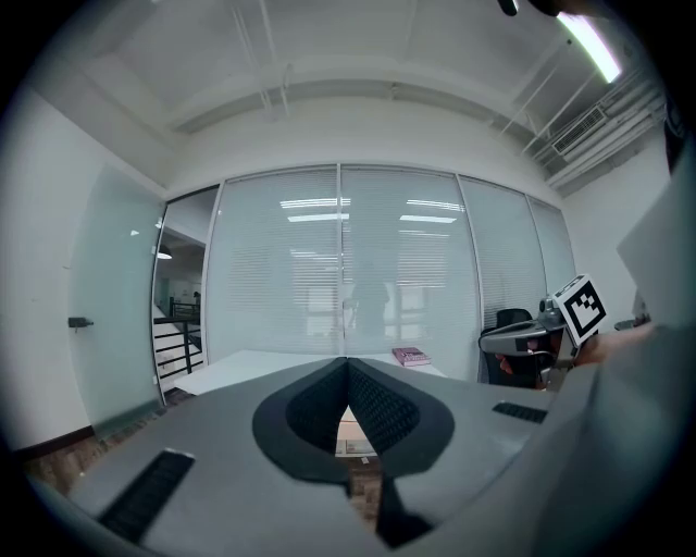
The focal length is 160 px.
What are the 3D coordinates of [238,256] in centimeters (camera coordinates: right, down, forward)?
(-84.8, -17.3, 112.1)

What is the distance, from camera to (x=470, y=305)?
1.089 meters

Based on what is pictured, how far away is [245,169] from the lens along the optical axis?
3.989 ft

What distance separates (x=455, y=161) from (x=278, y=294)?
2013 mm

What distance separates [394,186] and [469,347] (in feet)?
4.676

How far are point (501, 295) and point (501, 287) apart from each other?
6.5cm

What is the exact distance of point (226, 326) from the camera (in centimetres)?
104.0

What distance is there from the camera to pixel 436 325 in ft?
3.521

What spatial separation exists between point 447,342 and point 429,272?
53.6 cm

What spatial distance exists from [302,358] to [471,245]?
4.996 ft

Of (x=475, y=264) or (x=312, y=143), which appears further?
(x=312, y=143)

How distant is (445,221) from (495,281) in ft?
2.167

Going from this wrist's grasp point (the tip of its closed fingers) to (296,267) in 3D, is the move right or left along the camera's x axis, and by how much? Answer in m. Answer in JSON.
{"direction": "left", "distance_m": 0.378}

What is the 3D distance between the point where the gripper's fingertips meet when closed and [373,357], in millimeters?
998

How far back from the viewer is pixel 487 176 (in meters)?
1.242

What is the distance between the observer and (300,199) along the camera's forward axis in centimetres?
120.2

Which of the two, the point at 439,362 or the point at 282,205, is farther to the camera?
the point at 282,205

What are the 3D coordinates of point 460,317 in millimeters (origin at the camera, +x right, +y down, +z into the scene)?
(840, 291, 1079)

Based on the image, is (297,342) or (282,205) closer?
(297,342)

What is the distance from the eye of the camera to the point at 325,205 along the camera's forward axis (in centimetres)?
119.8

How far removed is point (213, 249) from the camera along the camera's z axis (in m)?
1.118

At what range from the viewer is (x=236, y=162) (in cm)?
122.9

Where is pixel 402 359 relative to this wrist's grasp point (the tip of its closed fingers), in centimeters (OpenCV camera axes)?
(29.5, 40.1, 72.9)

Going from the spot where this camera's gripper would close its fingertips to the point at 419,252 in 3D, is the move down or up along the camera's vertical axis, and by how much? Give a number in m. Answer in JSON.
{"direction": "up", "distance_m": 0.243}

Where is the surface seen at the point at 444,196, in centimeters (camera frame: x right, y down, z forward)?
(82.7, -71.4, 121.7)
